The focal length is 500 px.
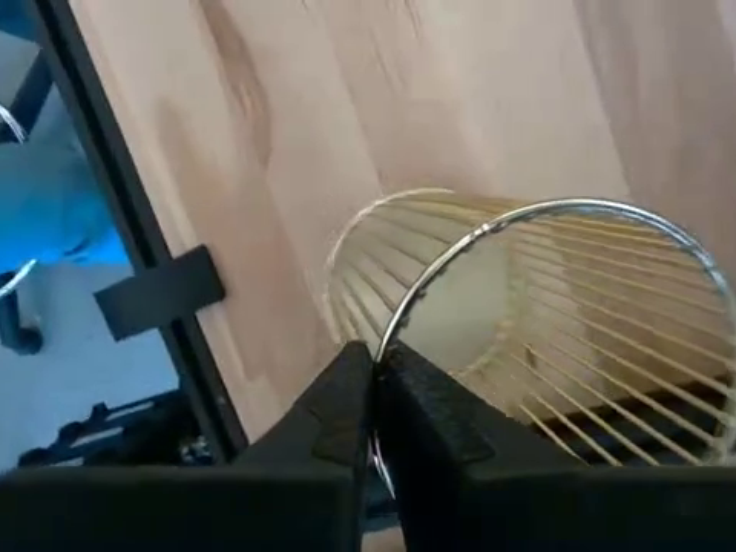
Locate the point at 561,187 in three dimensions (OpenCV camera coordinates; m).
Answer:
(0.071, -0.033, 0.189)

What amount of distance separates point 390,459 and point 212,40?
16.8 centimetres

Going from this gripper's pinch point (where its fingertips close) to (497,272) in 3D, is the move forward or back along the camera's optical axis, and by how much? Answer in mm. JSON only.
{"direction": "forward", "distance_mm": 86}

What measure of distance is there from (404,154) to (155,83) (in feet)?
0.333

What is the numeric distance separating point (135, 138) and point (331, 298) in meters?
0.102

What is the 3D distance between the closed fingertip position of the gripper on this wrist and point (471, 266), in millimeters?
96

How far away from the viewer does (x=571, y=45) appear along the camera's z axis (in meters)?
0.176

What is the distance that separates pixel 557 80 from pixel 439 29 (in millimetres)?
45

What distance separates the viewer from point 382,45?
0.182 meters

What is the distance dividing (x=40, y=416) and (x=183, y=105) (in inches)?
35.98

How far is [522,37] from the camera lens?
0.584 ft

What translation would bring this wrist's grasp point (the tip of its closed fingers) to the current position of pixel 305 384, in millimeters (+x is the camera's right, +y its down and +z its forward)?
(-29, 26, 97)

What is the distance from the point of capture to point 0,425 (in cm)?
87.4

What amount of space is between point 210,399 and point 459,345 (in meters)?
0.104

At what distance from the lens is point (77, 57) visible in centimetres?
18.9

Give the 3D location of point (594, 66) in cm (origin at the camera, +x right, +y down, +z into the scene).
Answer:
(7.8, -7.3, 17.8)

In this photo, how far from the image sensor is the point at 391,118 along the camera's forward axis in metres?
0.186

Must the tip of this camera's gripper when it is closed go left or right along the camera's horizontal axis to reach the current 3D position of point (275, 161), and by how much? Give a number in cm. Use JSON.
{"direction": "left", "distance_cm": 4.0}

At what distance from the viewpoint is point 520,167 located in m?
0.189

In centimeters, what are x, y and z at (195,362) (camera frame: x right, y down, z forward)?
(-7.1, 3.6, 20.1)

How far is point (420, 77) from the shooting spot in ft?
0.600

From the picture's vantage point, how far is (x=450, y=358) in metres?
0.202
